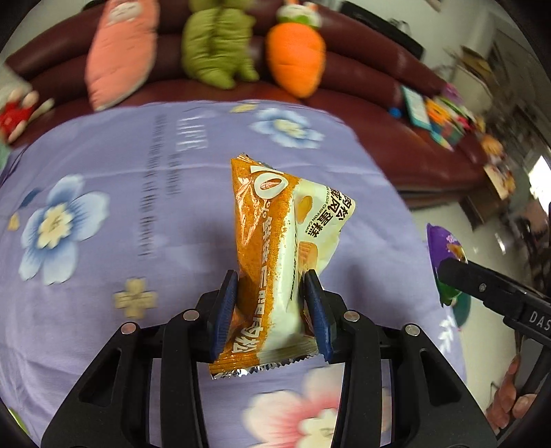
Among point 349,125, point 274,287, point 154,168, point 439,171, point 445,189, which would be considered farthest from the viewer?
point 445,189

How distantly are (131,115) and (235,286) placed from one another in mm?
392

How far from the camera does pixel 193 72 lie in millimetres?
551

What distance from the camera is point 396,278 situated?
0.233m

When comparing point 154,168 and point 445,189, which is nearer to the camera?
point 154,168

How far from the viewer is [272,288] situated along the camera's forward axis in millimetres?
90

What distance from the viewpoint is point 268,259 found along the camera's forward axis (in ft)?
0.310

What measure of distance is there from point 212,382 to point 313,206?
0.160 m

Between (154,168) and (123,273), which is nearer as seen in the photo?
(123,273)

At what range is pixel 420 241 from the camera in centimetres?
28.4

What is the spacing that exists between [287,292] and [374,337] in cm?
4.3

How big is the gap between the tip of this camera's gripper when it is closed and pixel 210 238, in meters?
0.104

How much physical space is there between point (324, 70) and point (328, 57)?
96 mm

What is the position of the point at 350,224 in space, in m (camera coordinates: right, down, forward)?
(0.106, 0.000, 0.264)

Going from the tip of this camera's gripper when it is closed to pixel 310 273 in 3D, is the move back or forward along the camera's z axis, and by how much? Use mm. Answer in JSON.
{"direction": "back", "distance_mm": 25}

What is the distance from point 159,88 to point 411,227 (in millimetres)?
791

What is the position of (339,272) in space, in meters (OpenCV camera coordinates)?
(0.078, 0.053, 0.222)

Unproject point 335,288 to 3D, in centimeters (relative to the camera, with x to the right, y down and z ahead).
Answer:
(7.0, 6.8, 21.0)

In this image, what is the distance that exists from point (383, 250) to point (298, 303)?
0.208 meters

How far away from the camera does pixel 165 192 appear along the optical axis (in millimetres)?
230

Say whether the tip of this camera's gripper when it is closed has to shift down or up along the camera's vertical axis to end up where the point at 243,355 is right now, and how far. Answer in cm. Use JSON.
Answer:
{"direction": "down", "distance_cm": 3.0}

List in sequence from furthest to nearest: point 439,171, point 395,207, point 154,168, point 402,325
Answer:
point 439,171 → point 395,207 → point 154,168 → point 402,325

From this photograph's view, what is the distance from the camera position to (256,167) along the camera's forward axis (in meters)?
0.116

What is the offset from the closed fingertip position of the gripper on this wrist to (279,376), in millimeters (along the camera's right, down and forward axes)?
(9, 98, 20)

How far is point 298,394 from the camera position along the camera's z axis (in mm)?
142

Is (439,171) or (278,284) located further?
(439,171)

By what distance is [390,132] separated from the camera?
2.264 feet
